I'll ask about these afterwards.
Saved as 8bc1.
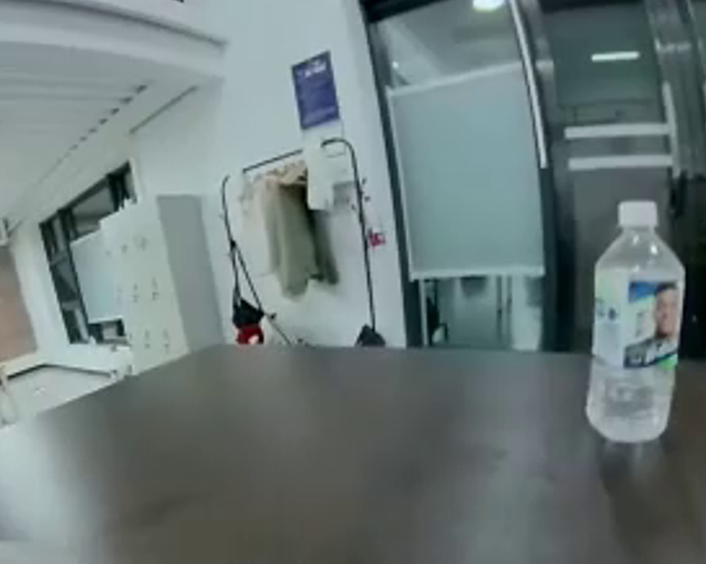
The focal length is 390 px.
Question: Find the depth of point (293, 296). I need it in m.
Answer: 2.36

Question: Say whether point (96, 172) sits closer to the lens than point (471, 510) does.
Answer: no

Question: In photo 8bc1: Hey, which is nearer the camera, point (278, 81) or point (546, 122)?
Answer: point (546, 122)

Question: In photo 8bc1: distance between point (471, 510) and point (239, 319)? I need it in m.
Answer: 2.71

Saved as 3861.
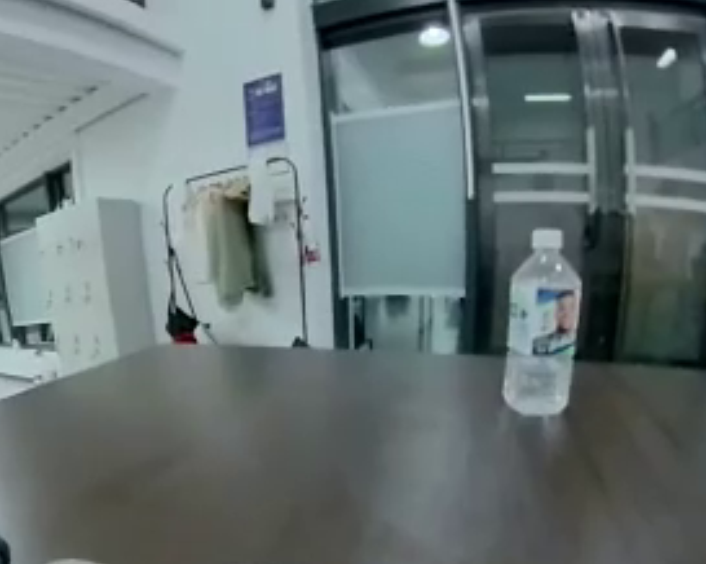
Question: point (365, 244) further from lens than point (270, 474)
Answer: yes

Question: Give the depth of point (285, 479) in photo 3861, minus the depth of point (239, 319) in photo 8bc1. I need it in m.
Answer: -2.50

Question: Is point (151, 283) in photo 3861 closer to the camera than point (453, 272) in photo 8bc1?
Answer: no

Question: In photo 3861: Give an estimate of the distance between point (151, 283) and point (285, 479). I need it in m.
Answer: 3.24

